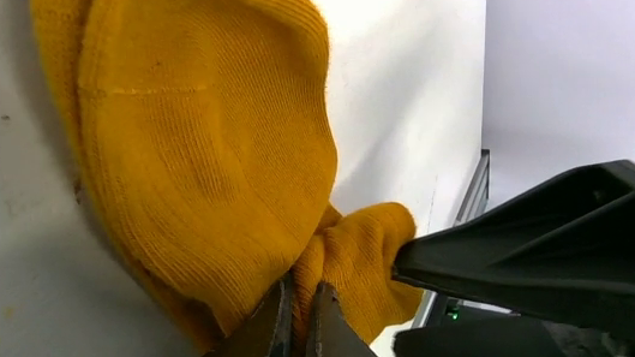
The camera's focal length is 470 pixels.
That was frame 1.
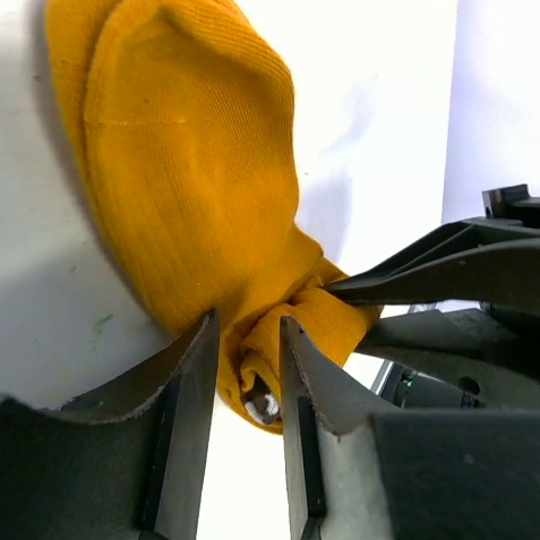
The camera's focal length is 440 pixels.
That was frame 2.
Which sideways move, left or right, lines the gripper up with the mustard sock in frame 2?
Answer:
left
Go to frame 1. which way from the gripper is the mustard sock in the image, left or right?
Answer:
left
